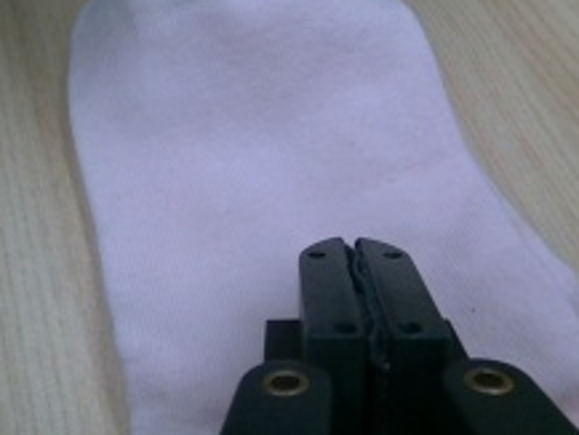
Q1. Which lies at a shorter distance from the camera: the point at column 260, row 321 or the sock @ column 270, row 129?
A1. the point at column 260, row 321

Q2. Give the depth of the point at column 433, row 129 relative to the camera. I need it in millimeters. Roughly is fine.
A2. 123 mm

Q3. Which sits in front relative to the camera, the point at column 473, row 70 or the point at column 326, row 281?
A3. the point at column 326, row 281

